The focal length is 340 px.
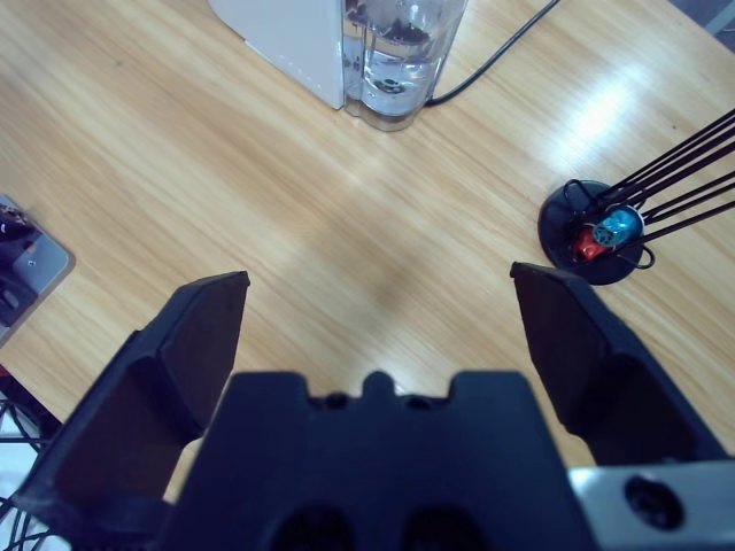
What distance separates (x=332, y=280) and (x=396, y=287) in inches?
2.42

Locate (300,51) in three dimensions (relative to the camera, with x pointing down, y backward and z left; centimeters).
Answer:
(-21.9, -30.9, 7.0)

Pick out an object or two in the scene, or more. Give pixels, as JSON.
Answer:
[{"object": "black cable", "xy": [495, 59]}]

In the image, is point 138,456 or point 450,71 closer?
point 138,456

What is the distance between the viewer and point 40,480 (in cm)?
4.9

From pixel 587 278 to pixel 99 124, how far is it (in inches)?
19.75

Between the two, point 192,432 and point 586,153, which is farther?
point 586,153

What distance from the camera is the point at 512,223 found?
34.7 cm

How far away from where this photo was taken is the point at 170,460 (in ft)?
0.262

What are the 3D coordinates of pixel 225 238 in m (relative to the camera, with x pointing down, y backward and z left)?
(-0.050, -0.320, 0.142)

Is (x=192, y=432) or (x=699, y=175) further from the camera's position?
(x=699, y=175)

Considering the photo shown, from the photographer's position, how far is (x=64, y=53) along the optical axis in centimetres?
33.7

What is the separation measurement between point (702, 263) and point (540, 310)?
15.60 inches

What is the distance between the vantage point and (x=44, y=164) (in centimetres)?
31.6

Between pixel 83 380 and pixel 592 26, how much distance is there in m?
0.652

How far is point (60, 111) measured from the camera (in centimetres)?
32.6

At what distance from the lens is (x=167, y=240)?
314mm

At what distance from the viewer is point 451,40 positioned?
0.973 ft
